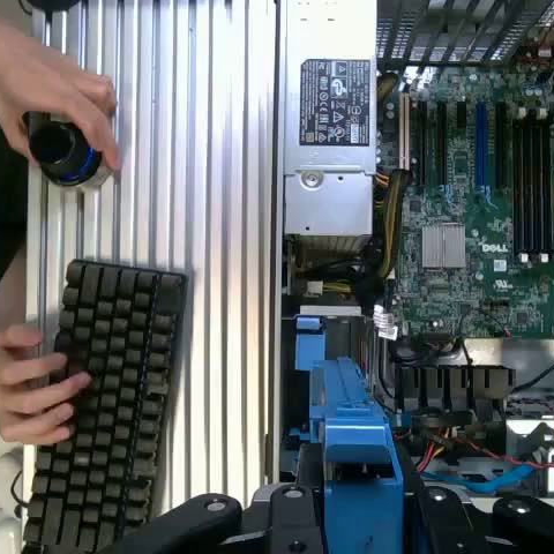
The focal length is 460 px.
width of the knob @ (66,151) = 5.2 cm.
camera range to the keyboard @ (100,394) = 45.2 cm.
